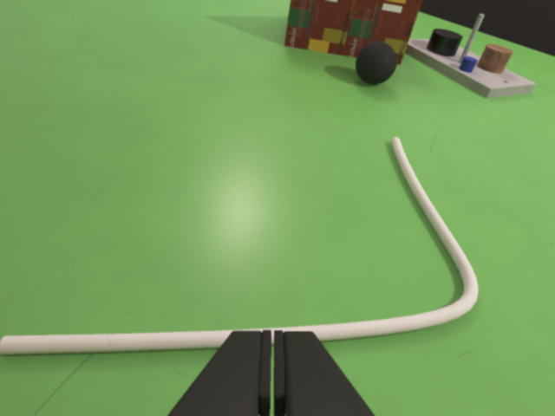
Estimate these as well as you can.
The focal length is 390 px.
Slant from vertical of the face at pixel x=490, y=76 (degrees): 89
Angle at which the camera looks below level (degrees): 40
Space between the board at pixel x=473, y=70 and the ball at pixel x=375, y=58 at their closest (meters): 0.097
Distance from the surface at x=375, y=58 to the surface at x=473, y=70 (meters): 0.156
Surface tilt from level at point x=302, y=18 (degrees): 90
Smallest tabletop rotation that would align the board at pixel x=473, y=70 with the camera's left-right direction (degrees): 63
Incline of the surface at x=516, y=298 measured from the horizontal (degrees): 0
